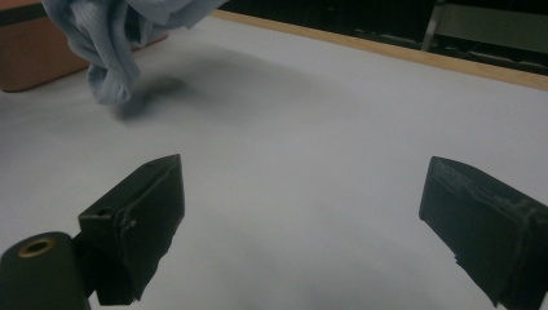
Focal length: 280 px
the surface at (111, 13) / the surface at (58, 74) distance: 0.197 meters
the surface at (507, 230) distance from viewpoint: 0.062 meters
distance the surface at (98, 132) to the surface at (127, 164): 0.067 meters
the surface at (98, 132)-the surface at (58, 74) closer to camera: the surface at (98, 132)
the surface at (127, 164) depth (from camera): 0.245 meters
the surface at (168, 35)/the surface at (169, 251) closer to camera: the surface at (169, 251)
the surface at (111, 13) depth estimate: 0.233 meters
